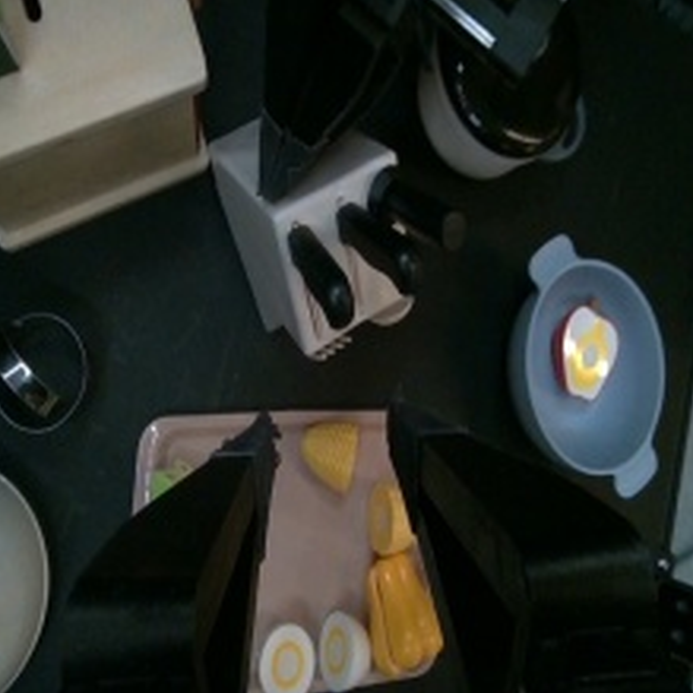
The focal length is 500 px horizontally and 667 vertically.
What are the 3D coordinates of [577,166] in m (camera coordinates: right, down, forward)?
(0.237, -0.139, 0.519)

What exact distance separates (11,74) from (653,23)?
0.644 m

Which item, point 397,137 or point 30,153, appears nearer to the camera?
point 30,153

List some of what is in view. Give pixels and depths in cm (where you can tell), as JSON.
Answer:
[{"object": "knife block", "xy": [314, 229]}, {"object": "blue dish", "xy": [586, 435], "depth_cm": 43.9}]

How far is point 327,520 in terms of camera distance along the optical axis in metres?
0.387

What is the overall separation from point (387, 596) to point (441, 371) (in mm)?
153

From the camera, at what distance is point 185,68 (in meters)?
0.306

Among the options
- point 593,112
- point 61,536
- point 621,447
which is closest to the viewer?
point 61,536

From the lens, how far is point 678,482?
492mm

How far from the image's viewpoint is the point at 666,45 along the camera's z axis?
1.905 feet

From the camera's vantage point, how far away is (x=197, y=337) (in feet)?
1.262

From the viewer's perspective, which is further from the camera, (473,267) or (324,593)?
(473,267)

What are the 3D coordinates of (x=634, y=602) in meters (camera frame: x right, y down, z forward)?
(0.042, 0.028, 0.073)

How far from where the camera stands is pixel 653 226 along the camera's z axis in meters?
0.534

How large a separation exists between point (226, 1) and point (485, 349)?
0.330 metres

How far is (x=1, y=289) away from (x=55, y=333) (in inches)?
1.81

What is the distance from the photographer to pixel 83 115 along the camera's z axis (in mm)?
283

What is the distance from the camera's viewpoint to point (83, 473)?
1.135 feet
